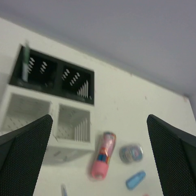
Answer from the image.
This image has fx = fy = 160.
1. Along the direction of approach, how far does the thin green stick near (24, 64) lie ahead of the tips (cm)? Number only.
21.3
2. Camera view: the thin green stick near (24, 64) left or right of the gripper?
left
